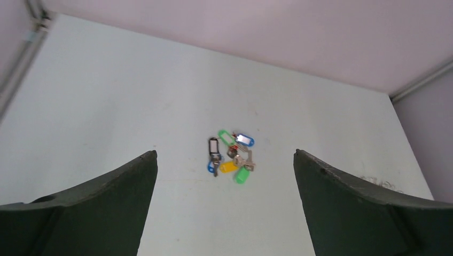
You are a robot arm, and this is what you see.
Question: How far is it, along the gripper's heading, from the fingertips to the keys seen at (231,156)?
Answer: 8.4 inches

